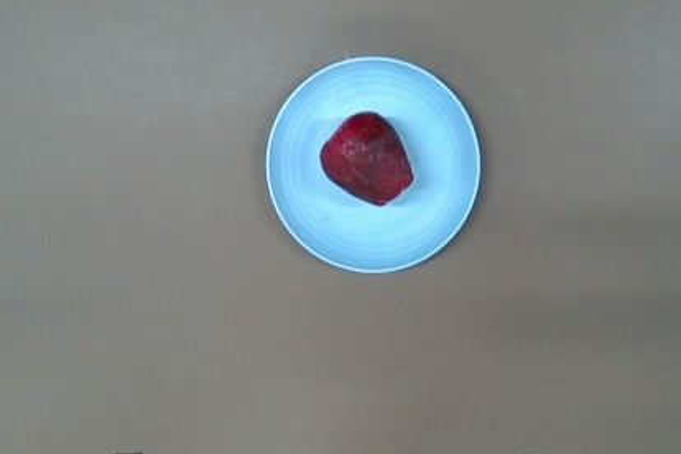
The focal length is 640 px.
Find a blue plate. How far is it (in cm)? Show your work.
Location: (356, 234)
Edges: (373, 58), (373, 272)
Size in pixels = 272 − 58 = 214 px
Actual size ≈ 19.8 cm
Distance from the camera = focal length × actual size ÷ size in pixels = 640 × 19.8 ÷ 214 = 59.2 cm
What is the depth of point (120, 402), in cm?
67.9
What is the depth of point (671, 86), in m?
0.580
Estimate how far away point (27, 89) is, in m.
0.621
